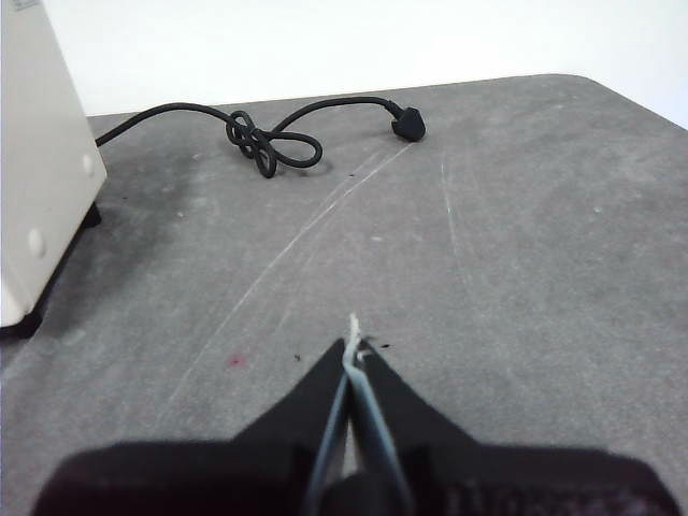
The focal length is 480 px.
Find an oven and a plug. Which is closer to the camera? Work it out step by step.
Oven: at (38, 161), depth ~ 31.5 cm
Plug: at (407, 123), depth ~ 52.8 cm
Compare the depths: 31.5 < 52.8
Closer: oven
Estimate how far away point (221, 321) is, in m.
0.310
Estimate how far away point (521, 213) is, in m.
0.399
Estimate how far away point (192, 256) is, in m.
0.375
